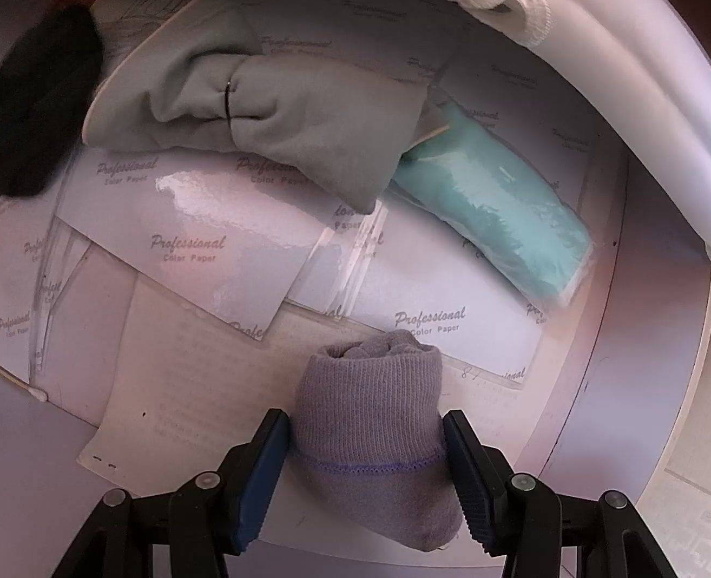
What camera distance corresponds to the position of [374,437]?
0.101 meters

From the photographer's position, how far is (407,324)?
0.465 feet

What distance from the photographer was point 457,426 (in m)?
0.100

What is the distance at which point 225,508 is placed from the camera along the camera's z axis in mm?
61

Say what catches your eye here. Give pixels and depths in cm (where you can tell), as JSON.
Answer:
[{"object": "glossy white paper packs", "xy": [237, 220]}, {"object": "grey sock", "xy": [372, 416], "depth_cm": 10.2}]

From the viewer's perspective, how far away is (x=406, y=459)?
9.9 cm

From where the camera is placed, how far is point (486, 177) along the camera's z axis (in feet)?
0.398

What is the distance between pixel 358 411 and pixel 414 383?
0.82 inches

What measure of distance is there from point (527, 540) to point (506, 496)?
0.019 metres

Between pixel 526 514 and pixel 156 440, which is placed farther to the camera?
pixel 156 440

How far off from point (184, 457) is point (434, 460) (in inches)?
4.58

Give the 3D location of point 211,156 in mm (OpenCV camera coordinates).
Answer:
(-63, -59, 127)

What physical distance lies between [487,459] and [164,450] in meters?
0.143

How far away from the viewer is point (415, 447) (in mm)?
100

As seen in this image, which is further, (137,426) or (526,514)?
(137,426)

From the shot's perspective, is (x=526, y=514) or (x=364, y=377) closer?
(x=526, y=514)

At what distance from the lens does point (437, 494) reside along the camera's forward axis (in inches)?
3.88

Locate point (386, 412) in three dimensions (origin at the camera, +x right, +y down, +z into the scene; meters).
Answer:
(0.010, 0.040, 0.102)
